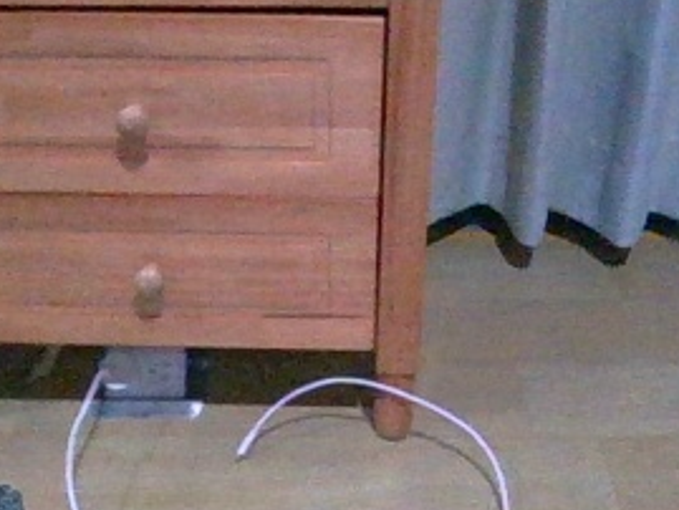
Where along the depth axis is the spot at pixel (124, 172), counting from the camera?
a. 804 mm b. 1374 mm c. 4015 mm d. 2349 mm
-> a
In three-dimensional space, how far apart are the spot at pixel (359, 145) and the spot at pixel (89, 435)?
a. 392 mm b. 557 mm
-> a
Compute the depth of the spot at pixel (483, 64) in camera coordinates.
a. 1642 mm b. 410 mm c. 1034 mm d. 651 mm
-> c
Identify the one closer to the camera: the spot at pixel (89, 435) or the spot at pixel (556, 160).
a. the spot at pixel (89, 435) b. the spot at pixel (556, 160)
-> a
What is the distance between the camera and the spot at pixel (359, 145)?
a. 791 mm b. 1442 mm c. 434 mm d. 2629 mm
-> a
Please estimate how far the spot at pixel (294, 508) lies from the spot at pixel (556, 160).
a. 131 mm b. 253 mm c. 951 mm d. 491 mm
-> d
